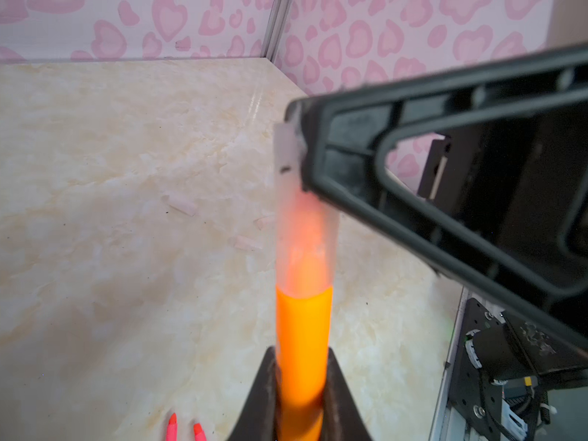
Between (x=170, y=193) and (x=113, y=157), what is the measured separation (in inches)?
3.39

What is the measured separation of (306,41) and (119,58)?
447mm

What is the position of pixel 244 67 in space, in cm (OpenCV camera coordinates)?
(-12.3, -35.8, 61.9)

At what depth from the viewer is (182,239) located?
0.998ft

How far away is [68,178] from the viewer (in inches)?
11.52

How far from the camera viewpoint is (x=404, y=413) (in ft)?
0.950

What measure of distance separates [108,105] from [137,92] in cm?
5.7

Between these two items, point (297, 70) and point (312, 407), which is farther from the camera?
point (297, 70)

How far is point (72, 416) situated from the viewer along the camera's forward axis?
7.51 inches

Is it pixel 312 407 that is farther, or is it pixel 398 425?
pixel 398 425

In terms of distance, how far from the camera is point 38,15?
1.209ft

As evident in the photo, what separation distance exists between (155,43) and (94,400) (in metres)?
0.578

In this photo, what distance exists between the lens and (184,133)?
0.407 meters

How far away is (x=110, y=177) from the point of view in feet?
1.030

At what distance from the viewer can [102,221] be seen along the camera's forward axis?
0.919 ft

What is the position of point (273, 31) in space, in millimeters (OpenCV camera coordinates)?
(-57, -489, 684)

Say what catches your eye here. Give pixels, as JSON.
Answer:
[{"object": "slim orange marker pen", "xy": [303, 335]}, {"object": "short clear plastic cap", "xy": [300, 229]}]

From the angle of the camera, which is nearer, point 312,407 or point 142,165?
point 312,407
